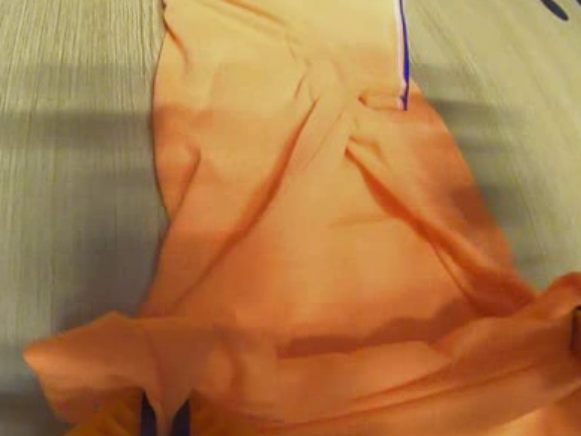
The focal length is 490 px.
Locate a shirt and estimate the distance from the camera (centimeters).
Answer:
[307,195], 24.7 centimeters

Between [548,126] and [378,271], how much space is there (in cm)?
26.7

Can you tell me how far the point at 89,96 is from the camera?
0.244 metres

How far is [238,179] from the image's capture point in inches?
9.42

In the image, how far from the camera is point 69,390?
13.7 centimetres

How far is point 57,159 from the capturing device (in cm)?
22.4

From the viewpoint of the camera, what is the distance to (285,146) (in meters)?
0.259

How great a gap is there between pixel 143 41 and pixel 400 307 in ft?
0.762

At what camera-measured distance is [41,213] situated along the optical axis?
0.684ft

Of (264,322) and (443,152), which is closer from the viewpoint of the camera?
(264,322)

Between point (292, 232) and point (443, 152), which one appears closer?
point (292, 232)

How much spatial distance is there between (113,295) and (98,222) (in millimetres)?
43

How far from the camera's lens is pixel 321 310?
0.718ft

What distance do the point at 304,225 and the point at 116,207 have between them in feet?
0.309

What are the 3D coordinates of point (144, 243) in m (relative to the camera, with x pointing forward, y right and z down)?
(0.219, -0.069, 0.014)

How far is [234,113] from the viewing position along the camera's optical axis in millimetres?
260

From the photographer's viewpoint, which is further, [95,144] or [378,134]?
[378,134]

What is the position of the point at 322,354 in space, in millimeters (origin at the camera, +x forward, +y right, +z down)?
(209, 17, 69)
